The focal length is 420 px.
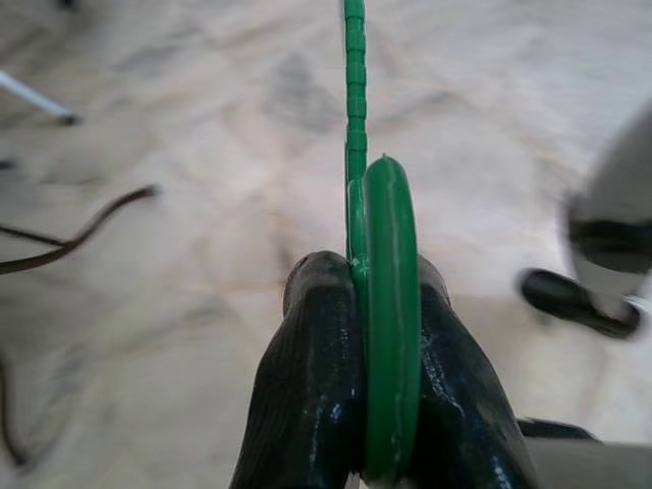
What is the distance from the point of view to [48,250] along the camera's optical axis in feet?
3.17

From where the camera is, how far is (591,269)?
17.18 inches

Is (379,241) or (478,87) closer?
(379,241)

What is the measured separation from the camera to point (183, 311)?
855 millimetres

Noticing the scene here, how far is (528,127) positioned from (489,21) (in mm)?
284

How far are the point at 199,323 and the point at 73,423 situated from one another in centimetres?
33.1

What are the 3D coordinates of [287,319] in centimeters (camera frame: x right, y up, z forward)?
(-0.7, -1.3, 7.0)

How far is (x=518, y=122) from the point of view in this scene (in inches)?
33.20

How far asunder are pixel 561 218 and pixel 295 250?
0.51 m

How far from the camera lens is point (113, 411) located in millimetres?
832

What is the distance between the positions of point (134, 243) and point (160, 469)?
1.541ft

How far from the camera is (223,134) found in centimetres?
96.7

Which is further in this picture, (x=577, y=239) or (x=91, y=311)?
(x=91, y=311)

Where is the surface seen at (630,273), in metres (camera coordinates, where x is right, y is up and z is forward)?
(0.297, -0.030, 0.403)

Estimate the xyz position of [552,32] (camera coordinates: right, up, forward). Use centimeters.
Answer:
(48.8, 46.2, 89.3)

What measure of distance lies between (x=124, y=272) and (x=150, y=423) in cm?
32.3

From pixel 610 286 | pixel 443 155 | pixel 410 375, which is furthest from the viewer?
pixel 443 155

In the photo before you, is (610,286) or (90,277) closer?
(610,286)

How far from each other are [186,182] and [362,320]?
95.2 cm

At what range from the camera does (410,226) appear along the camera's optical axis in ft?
0.20

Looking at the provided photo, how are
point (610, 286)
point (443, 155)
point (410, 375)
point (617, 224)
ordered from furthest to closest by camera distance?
point (443, 155), point (610, 286), point (617, 224), point (410, 375)

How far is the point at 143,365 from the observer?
33.19 inches

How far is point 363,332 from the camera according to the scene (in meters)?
0.06
